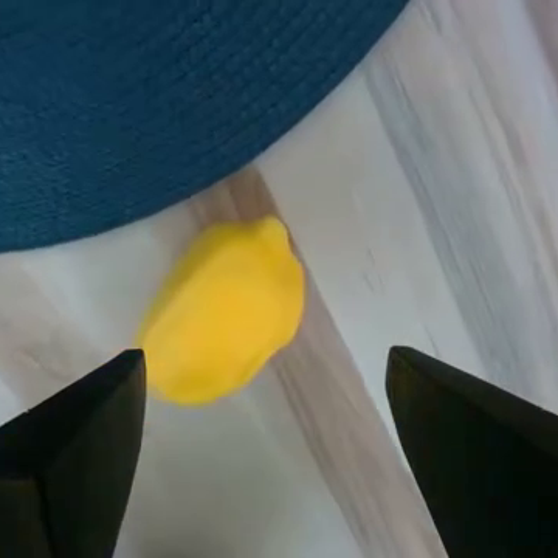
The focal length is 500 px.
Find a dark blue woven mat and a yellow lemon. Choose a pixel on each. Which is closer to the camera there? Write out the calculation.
Dark blue woven mat: pixel (16, 109), depth ≈ 16.8 cm
Yellow lemon: pixel (227, 315), depth ≈ 14.5 cm
Comparison: 14.5 < 16.8
Closer: yellow lemon
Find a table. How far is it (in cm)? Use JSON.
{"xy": [526, 233], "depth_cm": 17.8}
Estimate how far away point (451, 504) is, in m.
0.082
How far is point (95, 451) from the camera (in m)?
0.075
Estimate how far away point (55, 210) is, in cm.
17.8
